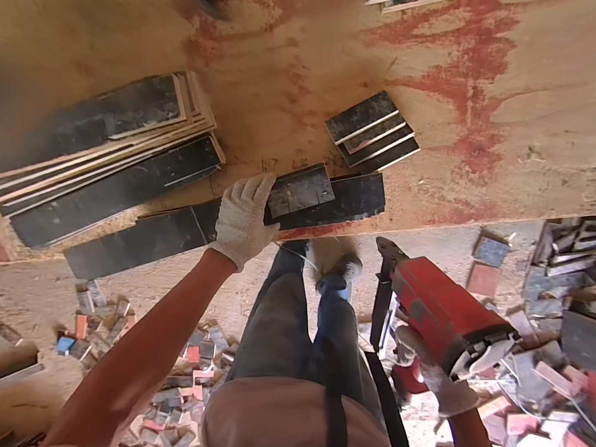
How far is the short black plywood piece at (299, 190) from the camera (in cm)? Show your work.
Edge pixels: (265, 208), (330, 183)
Real size ≈ 12.7 cm
Size in pixels = sqrt((330 - 265)^2 + (208 - 183)^2) = 70 px
Focal length ≈ 250 px
Distance = focal length * real size / size in pixels = 250 * 12.7 / 70 = 45.4 cm
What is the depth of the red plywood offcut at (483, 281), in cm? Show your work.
Edge pixels: (487, 265), (478, 294)
Real size ≈ 15.8 cm
Size in pixels = sqrt((487 - 478)^2 + (294 - 265)^2) = 30 px
Distance = focal length * real size / size in pixels = 250 * 15.8 / 30 = 131.7 cm
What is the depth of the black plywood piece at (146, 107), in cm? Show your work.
Edge pixels: (102, 115), (182, 93)
Real size ≈ 12.6 cm
Size in pixels = sqrt((182 - 102)^2 + (115 - 93)^2) = 83 px
Distance = focal length * real size / size in pixels = 250 * 12.6 / 83 = 38.0 cm
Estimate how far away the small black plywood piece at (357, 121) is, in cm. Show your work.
Edge pixels: (329, 134), (392, 101)
Real size ≈ 15.4 cm
Size in pixels = sqrt((392 - 329)^2 + (134 - 101)^2) = 71 px
Distance = focal length * real size / size in pixels = 250 * 15.4 / 71 = 54.2 cm
